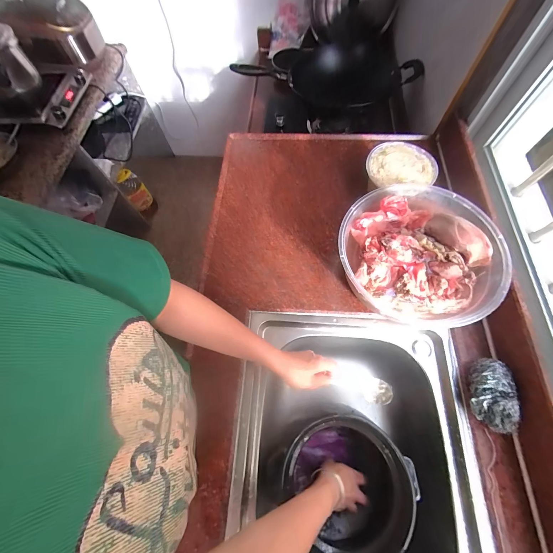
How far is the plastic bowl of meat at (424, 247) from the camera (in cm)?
49.9
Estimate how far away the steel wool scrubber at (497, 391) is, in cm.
42.9
